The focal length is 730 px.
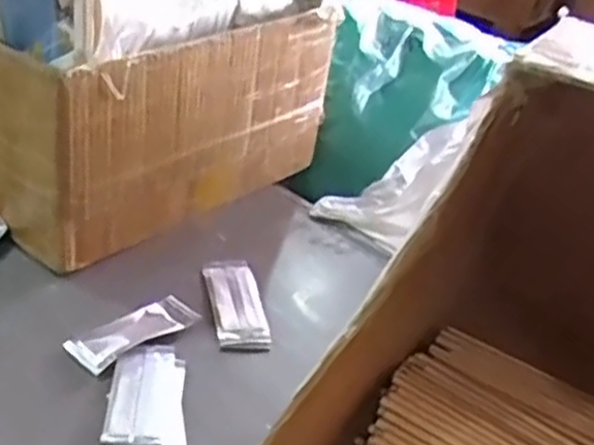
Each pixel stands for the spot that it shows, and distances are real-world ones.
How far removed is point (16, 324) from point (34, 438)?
0.141m

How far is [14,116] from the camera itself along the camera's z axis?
2.131 feet

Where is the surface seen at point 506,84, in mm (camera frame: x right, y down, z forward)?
(153, -101, 564)

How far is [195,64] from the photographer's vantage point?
715 millimetres

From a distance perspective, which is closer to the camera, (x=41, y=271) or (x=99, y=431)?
(x=99, y=431)

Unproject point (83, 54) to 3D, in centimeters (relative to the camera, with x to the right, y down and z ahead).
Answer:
(-17.3, -13.7, 58.9)

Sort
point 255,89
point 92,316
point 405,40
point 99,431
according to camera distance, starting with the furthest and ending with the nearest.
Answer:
point 405,40 → point 255,89 → point 92,316 → point 99,431

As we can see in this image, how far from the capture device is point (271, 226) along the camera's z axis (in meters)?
0.864

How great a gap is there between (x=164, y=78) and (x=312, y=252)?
0.270 meters

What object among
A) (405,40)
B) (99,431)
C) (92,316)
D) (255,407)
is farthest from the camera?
(405,40)

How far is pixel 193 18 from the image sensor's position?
2.487 feet

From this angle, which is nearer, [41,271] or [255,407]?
[255,407]

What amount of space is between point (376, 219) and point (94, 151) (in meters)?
0.362

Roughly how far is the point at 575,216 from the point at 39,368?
0.505 m

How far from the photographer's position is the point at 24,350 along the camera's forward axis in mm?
623

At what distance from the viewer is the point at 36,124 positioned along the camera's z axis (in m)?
0.632

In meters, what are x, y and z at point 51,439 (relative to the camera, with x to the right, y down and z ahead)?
(-0.189, 0.167, 0.543)

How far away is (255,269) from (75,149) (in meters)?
0.235

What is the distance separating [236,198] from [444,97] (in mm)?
394

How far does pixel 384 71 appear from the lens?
1.086m

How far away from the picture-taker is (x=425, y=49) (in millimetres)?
1145

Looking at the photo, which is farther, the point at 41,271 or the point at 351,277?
the point at 351,277

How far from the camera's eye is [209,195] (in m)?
0.834
